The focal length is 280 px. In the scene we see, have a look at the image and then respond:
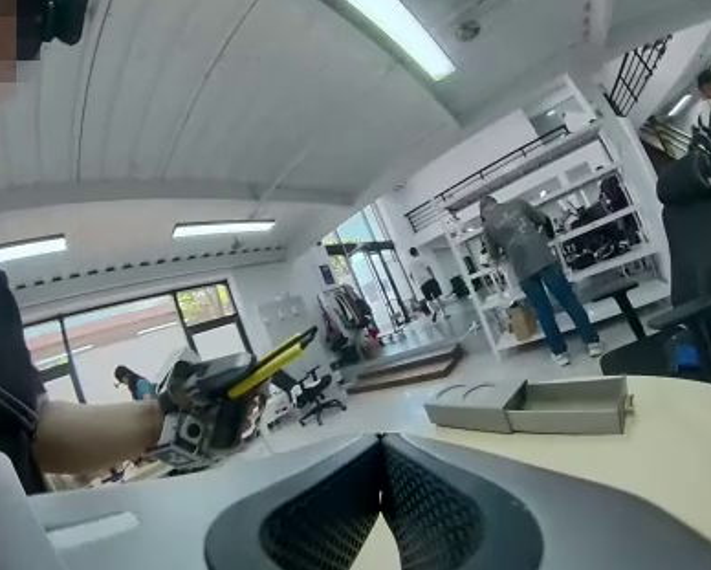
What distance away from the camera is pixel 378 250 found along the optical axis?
229.21 inches

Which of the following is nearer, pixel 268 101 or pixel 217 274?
pixel 268 101

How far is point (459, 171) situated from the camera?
7981 millimetres

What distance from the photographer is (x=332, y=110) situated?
2.36 metres

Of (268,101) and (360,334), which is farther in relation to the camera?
(360,334)

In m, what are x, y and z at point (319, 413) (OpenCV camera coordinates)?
(-0.509, 1.742, 3.547)

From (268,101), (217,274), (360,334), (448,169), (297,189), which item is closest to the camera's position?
(268,101)

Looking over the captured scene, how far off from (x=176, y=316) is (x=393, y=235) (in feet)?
14.44

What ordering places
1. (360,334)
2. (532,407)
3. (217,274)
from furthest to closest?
(360,334), (217,274), (532,407)

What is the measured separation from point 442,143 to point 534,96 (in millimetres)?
1273

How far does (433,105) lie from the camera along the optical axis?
2435 millimetres

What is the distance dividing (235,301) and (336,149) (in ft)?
9.81

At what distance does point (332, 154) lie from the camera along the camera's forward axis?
10.054ft

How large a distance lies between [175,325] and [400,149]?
13.643ft

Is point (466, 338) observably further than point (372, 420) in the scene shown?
Yes

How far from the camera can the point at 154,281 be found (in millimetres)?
3689

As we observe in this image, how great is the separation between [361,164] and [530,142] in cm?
652.6

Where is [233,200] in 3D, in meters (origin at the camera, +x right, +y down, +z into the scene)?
(-1.292, -0.894, 2.792)

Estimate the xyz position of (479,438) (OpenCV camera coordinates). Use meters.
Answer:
(0.262, 0.331, 0.507)

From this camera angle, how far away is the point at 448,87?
244.1 cm

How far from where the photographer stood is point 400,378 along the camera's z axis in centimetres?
363.2

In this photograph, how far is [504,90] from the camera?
103.43 inches

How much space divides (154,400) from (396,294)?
5.46 metres
